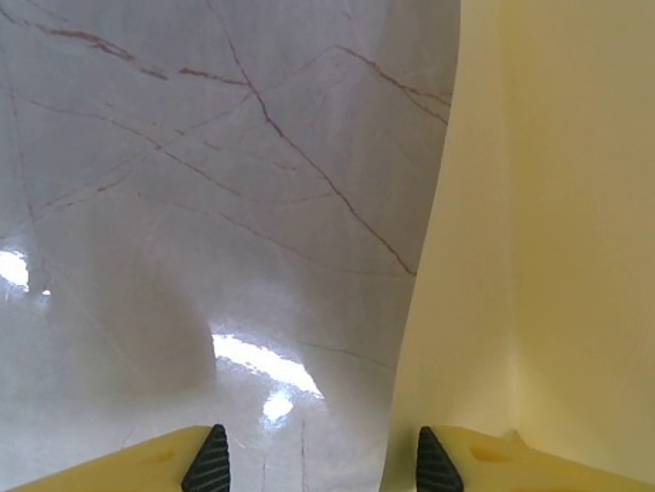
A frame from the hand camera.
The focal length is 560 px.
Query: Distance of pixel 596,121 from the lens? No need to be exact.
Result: approx. 10 centimeters
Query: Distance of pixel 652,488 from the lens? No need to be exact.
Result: approx. 7 centimeters
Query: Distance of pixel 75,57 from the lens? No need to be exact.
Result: approx. 8 centimeters
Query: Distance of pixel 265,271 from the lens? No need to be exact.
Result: approx. 10 centimeters
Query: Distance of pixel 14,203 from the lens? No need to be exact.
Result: approx. 8 centimeters
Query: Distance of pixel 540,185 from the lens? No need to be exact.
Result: approx. 11 centimeters
